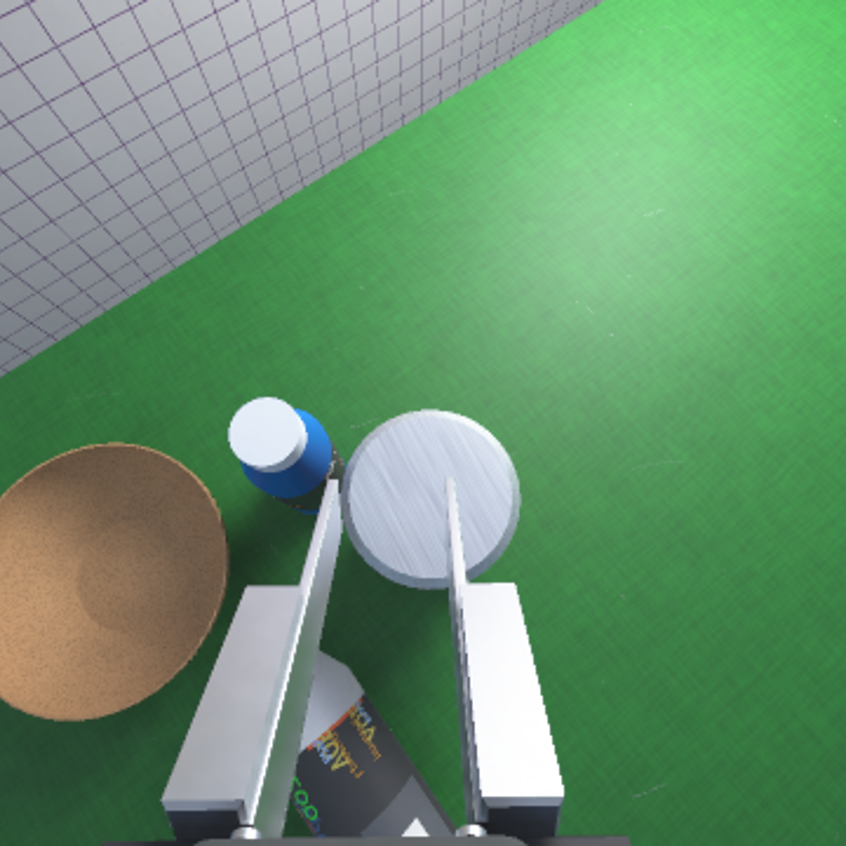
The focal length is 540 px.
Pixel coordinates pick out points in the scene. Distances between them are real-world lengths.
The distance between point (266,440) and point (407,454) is 0.06 m.
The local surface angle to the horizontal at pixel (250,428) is 0 deg.
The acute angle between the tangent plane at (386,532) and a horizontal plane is 0 deg.
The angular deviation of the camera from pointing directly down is 17 deg.
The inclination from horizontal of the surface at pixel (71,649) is 35 deg.
